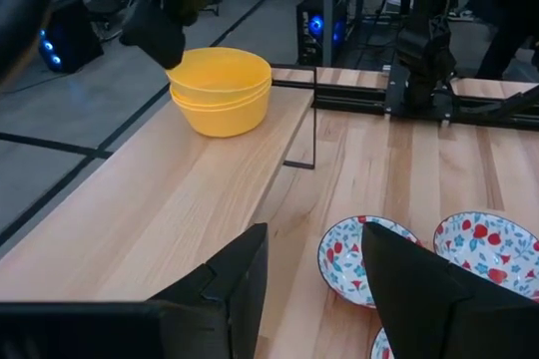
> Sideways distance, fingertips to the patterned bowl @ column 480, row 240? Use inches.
Right by 9.0 inches.
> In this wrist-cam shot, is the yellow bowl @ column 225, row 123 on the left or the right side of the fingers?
Left.
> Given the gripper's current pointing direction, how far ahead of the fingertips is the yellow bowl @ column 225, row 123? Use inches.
Roughly 10.4 inches.
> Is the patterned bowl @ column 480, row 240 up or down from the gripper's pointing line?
Down.
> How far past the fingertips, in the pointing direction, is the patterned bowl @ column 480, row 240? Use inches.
Roughly 10.1 inches.
